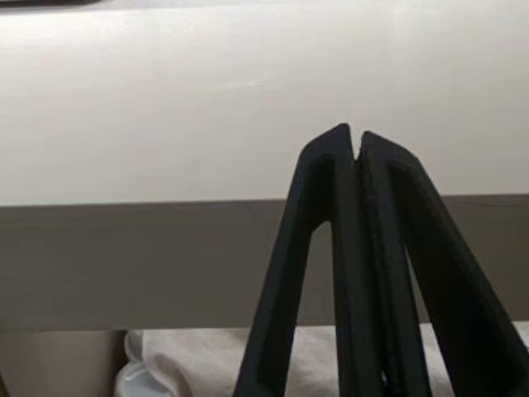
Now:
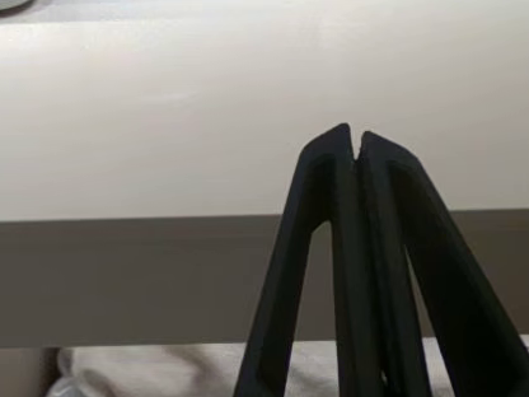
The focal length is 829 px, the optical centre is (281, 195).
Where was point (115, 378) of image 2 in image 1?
[184, 363]
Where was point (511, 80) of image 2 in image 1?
out of view
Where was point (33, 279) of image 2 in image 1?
[133, 261]
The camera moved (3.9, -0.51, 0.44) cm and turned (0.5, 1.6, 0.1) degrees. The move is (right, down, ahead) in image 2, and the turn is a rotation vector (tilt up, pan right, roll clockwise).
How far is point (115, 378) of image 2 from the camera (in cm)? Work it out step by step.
In image 1: (184, 363)
Lens distortion: small
With the camera's turn undone = (184, 363) rotated by (-0.5, -1.6, -0.1) degrees = (161, 371)
Parallax in x = 161 − 115 = 46 px
Pixels from centre = 161 − 281 = -120 px
Depth = (focal length × move right − pixels from centre × move ahead) / parallax = (829 × 3.9 − (-120) × 0.44) / 46 = (3233.1 − (-52.8)) / 46 = 3285.9 / 46 = 71.4 cm
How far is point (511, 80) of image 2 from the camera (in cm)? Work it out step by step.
In image 1: out of view, so can't triangulate
Depth by eye ≈ 49.6 cm
